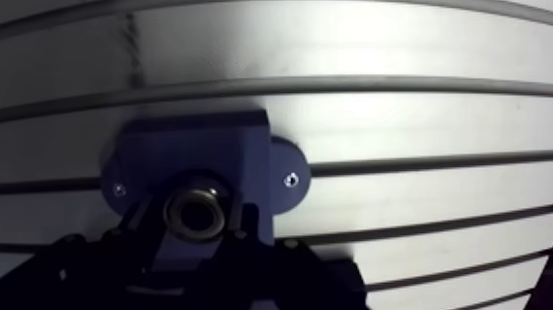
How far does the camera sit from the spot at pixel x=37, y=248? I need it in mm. That's 221 mm.
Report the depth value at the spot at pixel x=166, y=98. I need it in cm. Somewhere near 19.2 cm.
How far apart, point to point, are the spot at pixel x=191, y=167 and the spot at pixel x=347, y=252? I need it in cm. It's about 12.3 cm.
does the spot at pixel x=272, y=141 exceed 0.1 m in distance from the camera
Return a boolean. true
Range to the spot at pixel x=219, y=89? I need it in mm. Estimated at 193 mm.
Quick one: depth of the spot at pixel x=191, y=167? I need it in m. The spot at pixel x=191, y=167 sits about 0.179 m away.
